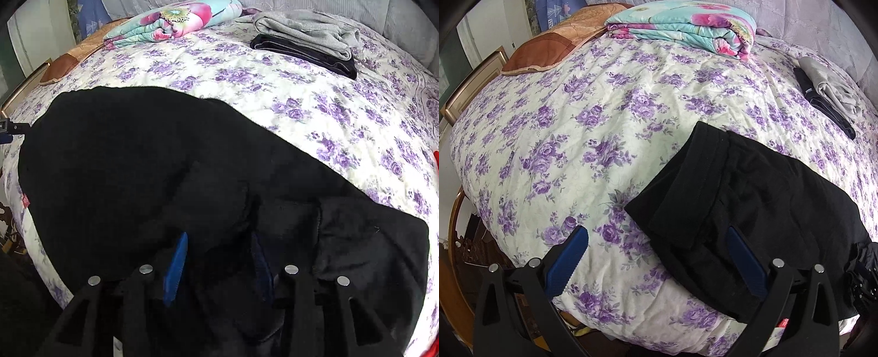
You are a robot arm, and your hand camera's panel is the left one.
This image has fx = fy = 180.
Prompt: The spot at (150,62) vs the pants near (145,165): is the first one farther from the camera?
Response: Yep

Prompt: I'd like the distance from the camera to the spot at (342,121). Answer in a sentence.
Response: I'd estimate 19.4cm.

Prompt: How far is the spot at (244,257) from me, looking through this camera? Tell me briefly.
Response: 10.0cm.

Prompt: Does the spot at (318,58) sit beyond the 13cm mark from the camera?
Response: Yep

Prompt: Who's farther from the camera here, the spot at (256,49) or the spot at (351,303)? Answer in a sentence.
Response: The spot at (256,49) lies farther out.

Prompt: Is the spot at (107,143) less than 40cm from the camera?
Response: Yep

